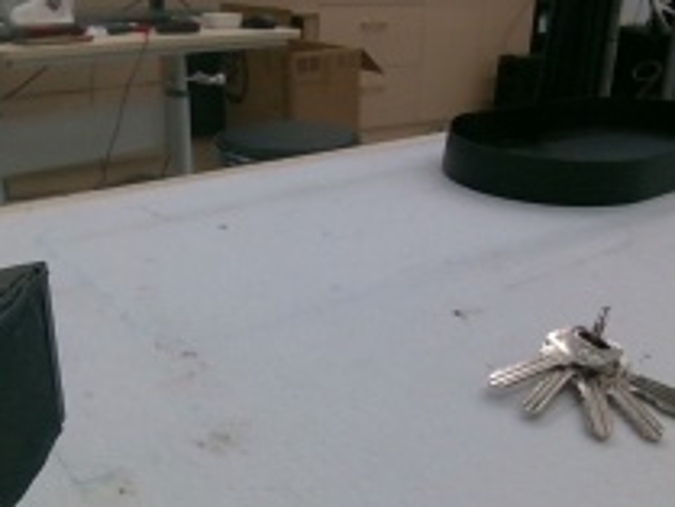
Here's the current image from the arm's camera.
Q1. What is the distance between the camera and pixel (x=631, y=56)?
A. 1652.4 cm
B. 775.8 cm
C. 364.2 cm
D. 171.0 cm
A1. C

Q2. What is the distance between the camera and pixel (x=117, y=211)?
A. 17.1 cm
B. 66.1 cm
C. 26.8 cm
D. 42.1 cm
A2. D

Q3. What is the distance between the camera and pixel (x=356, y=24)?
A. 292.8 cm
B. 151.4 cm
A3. A

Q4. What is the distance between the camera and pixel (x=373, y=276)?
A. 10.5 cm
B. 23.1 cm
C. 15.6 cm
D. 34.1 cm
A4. D

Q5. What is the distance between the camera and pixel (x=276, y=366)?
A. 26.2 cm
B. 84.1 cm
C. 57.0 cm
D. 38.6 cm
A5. A

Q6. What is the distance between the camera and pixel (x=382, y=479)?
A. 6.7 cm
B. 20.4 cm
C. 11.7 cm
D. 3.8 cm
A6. B

